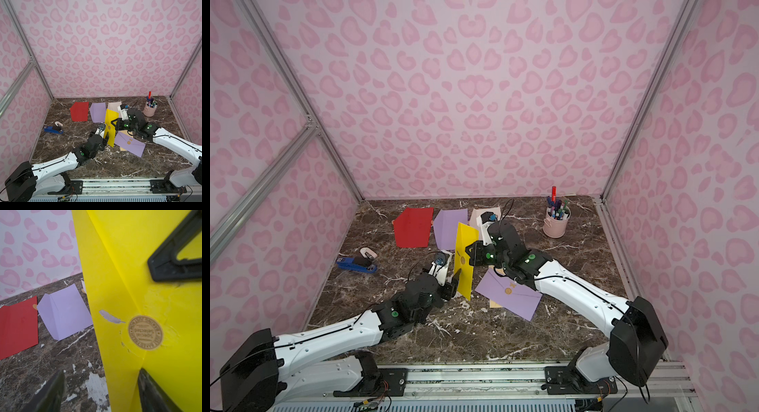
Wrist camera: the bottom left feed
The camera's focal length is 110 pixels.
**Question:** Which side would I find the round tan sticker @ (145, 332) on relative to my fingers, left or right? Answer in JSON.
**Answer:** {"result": "right"}

